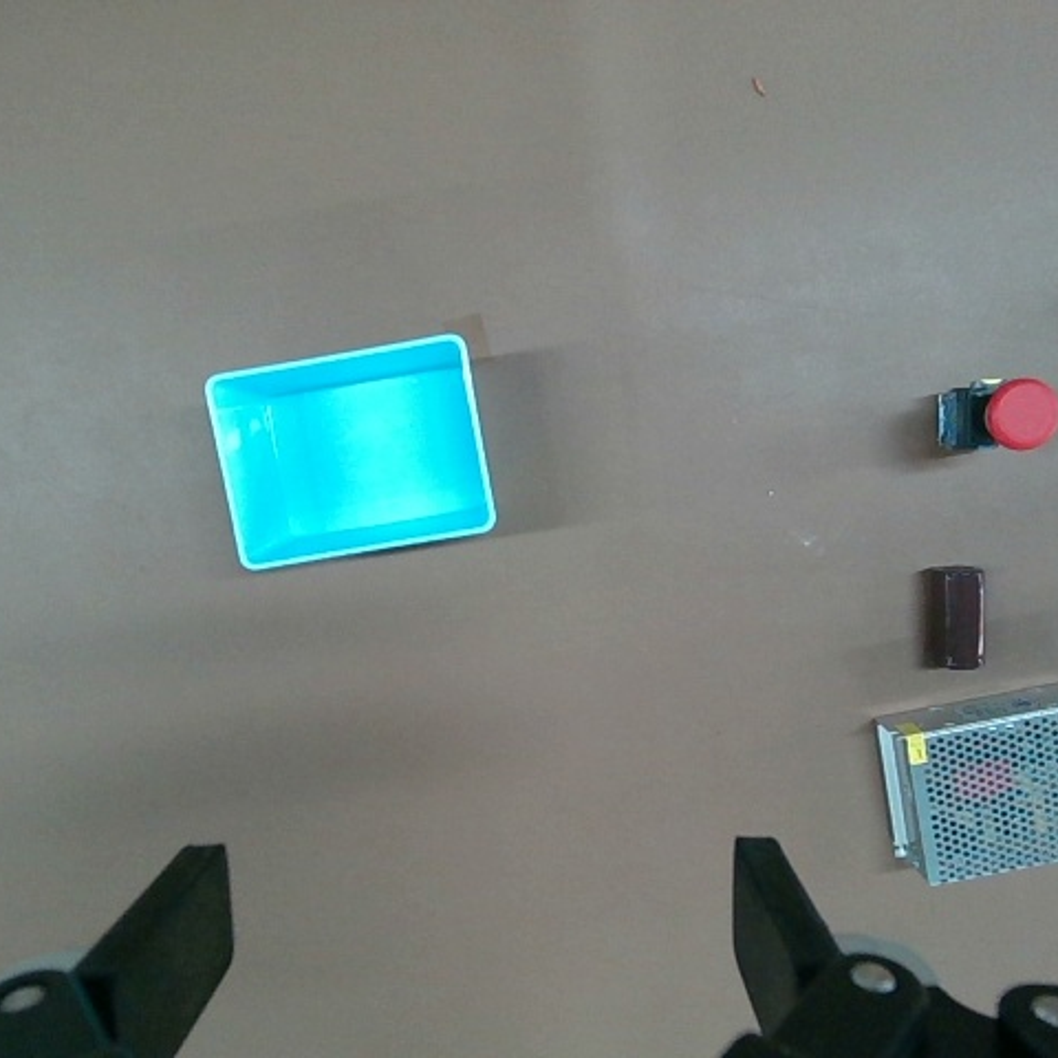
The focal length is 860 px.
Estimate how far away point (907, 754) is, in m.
0.518
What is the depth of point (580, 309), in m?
0.524
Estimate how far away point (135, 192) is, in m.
0.517
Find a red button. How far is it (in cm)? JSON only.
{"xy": [1026, 406], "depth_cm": 45.6}
